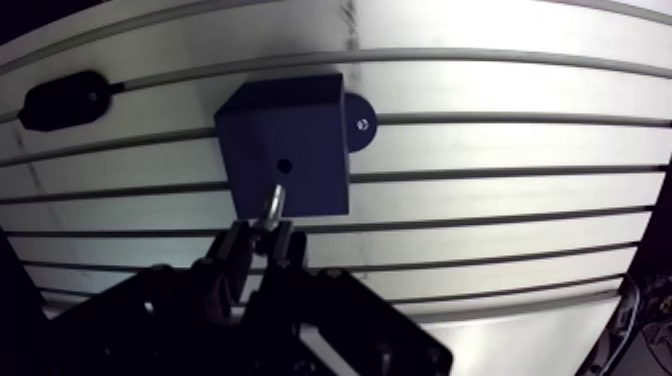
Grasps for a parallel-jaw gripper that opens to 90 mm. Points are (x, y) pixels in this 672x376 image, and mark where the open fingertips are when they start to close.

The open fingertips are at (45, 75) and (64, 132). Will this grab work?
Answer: Yes

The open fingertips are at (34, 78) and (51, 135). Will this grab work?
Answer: Yes

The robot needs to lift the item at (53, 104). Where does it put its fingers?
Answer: [[42, 64], [74, 143]]

